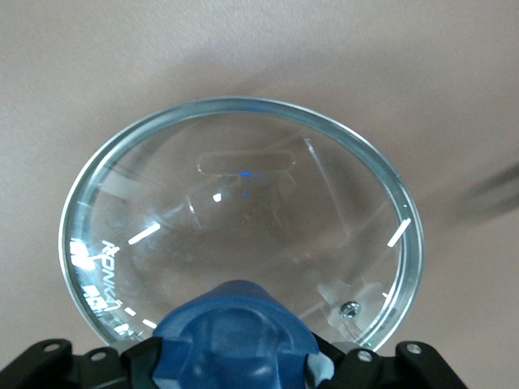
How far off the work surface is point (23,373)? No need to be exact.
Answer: 0.11 m
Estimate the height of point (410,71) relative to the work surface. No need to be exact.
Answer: 0.00 m
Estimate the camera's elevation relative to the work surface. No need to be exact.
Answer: 0.17 m
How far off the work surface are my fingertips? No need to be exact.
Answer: 0.04 m
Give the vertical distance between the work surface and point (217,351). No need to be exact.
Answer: 0.09 m
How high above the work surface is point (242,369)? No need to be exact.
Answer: 0.10 m
